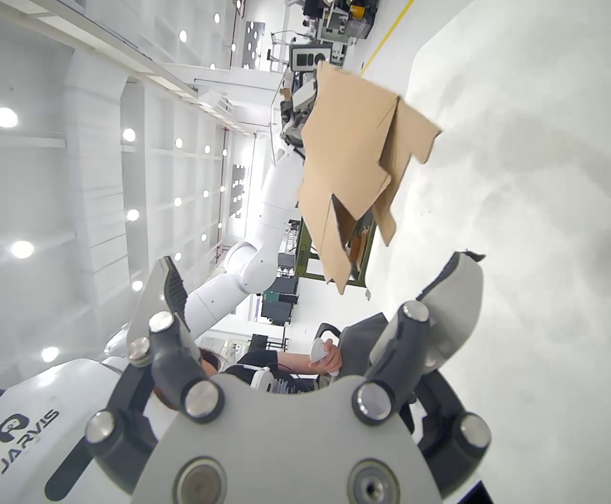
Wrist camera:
(1) Find the distance between point (306, 258) and the camera. Report lengths in feet.
Solution: 3.4 ft
(2) Which one is more in the foreground, point (127, 226) or point (73, 179)?
Solution: point (73, 179)
(3) Point (108, 53) vs point (120, 306), which is nearer the lens?
Solution: point (108, 53)
(4) Which is farther away in this picture, point (469, 197) or point (542, 262)?
Solution: point (469, 197)
(5) What is the true 3D distance from point (73, 179) to point (542, 262) in feet?
Solution: 17.4 ft
